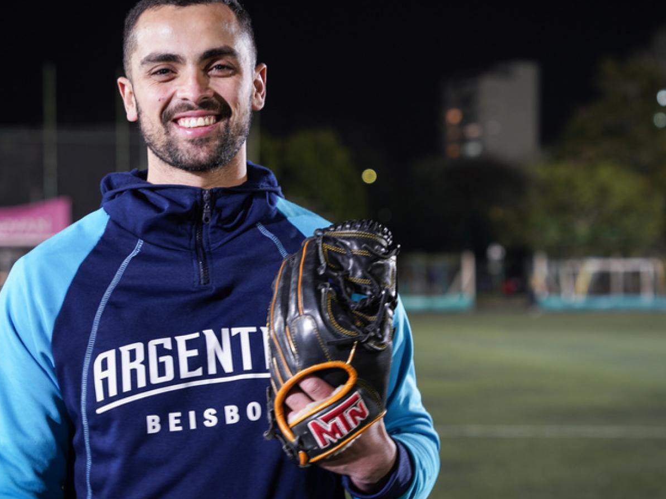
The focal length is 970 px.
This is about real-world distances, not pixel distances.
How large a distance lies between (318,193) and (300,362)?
141 feet

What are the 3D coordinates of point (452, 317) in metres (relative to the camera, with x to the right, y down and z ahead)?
(3.60, 2.06, 29.37)

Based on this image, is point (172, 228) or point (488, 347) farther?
point (488, 347)

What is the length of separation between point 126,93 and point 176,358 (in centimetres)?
62

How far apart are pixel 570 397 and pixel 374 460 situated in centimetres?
1033

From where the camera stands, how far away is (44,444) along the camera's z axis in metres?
1.92

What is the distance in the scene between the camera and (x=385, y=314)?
174 centimetres

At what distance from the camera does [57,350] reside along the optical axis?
191 centimetres

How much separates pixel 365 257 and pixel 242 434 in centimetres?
43

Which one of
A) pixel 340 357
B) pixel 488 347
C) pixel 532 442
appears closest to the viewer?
pixel 340 357

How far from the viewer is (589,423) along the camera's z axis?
9613mm

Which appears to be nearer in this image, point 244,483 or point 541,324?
point 244,483

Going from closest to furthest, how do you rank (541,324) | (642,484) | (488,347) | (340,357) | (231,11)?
(340,357)
(231,11)
(642,484)
(488,347)
(541,324)

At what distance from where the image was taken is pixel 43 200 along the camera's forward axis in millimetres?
29784

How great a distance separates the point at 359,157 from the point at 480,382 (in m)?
47.8

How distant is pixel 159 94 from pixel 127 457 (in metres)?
0.73

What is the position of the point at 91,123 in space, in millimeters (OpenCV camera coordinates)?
(-7979, -4156, 31783)

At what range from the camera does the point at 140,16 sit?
2000 millimetres

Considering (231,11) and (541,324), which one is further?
(541,324)

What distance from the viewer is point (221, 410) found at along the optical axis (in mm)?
1863

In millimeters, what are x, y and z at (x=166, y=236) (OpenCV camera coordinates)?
(-341, -28, 1981)

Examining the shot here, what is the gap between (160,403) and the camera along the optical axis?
1.86m

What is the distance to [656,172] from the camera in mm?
43332
